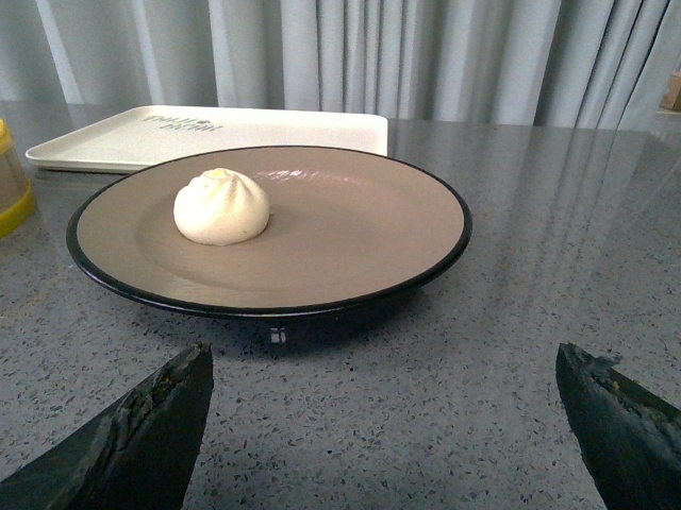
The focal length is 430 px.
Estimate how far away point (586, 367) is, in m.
0.089
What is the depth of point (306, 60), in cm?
64.3
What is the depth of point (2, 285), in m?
0.258
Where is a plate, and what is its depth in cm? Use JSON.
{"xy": [351, 230], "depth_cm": 28.0}
